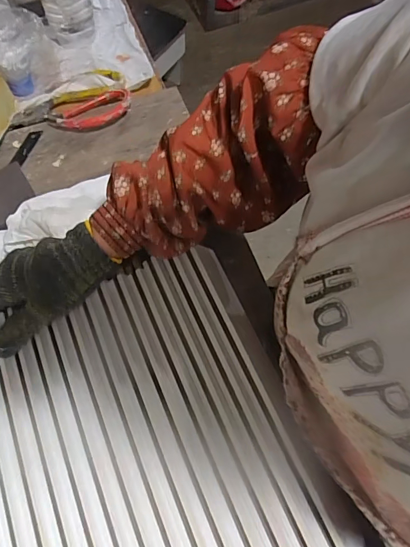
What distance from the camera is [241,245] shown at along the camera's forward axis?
0.45 metres

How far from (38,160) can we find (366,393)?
16.99 inches

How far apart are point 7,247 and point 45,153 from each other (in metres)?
0.15

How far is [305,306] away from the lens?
0.827ft

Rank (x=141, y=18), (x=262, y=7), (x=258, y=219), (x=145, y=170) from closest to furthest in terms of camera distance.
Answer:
(x=145, y=170)
(x=258, y=219)
(x=141, y=18)
(x=262, y=7)

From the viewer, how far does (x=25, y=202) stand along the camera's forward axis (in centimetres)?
41.4

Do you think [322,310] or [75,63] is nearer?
[322,310]

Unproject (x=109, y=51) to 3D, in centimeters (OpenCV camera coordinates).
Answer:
(-14.0, -32.4, 57.2)

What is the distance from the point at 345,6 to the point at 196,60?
2.528 ft

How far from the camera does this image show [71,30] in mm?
542

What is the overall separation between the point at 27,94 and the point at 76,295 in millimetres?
351

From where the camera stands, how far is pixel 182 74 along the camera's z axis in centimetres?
161.0

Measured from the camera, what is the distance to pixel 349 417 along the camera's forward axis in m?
0.24

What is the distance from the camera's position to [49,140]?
48.9cm

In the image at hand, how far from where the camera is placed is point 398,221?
210mm

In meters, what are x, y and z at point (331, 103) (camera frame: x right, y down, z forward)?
(0.076, -0.104, 0.258)

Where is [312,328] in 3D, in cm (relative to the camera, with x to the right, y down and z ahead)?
(6.0, 3.1, 24.6)

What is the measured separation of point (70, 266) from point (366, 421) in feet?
0.77

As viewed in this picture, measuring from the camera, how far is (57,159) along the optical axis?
47.9 centimetres

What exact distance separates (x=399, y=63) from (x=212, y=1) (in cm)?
176.9

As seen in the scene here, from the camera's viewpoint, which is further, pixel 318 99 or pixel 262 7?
pixel 262 7

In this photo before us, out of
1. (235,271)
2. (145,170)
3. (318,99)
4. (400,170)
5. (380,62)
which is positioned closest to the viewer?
(400,170)

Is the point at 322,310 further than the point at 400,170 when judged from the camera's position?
Yes
